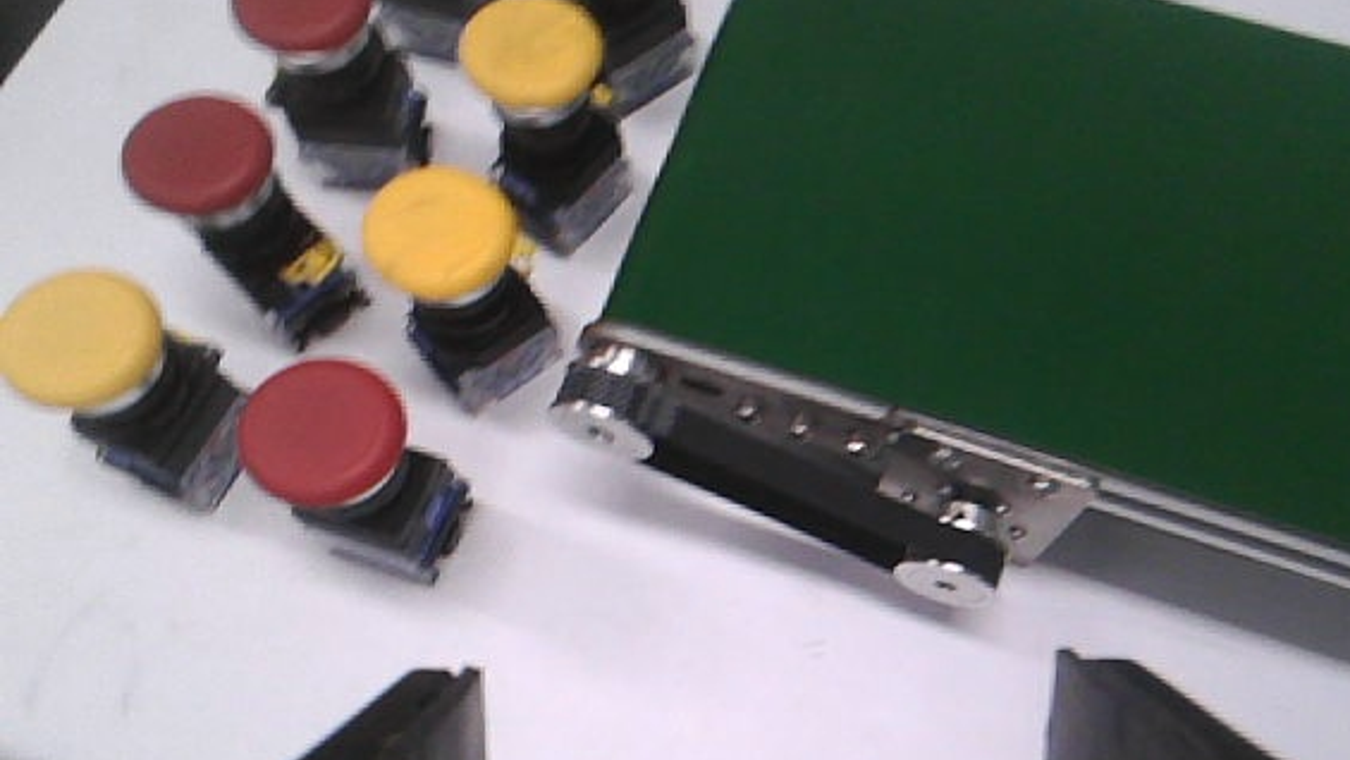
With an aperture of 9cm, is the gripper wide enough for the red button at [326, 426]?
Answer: Yes
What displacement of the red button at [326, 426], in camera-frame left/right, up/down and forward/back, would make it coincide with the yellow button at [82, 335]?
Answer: Left 5.9cm, up 2.2cm, forward 0.6cm
